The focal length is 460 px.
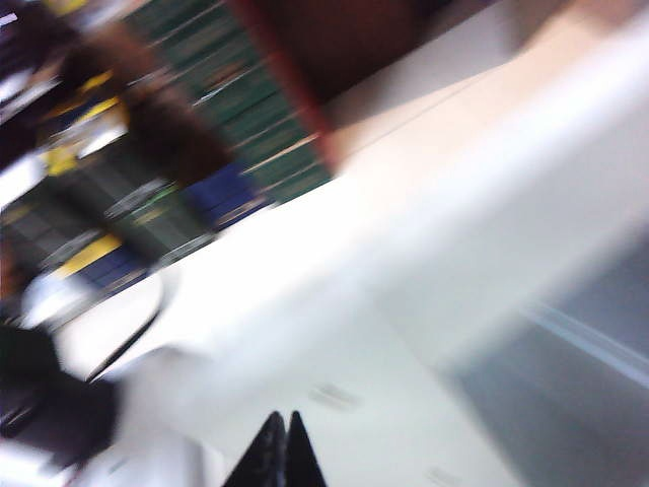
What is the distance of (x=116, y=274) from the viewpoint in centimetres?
56.7

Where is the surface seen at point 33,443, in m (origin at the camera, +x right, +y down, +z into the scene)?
(-0.186, 0.127, 0.289)

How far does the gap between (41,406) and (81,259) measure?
28.2 centimetres

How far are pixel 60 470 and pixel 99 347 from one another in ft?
0.78

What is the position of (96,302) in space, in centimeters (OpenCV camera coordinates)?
(-29.0, 7.6, 57.5)

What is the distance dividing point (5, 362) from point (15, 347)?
0.02 meters

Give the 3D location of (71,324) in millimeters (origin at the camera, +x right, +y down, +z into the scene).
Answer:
(-318, 101, 570)

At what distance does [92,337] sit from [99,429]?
0.736 feet

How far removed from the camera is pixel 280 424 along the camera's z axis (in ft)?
0.29

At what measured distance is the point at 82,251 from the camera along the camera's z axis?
21.29 inches

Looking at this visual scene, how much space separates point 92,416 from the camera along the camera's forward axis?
0.34m

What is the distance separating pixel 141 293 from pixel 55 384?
0.23 metres

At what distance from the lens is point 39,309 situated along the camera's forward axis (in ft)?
1.89

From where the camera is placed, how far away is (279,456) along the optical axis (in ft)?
0.27

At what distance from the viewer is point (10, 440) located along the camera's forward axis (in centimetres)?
27.8

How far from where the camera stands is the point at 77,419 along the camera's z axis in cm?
32.5

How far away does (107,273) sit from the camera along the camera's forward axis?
22.20 inches
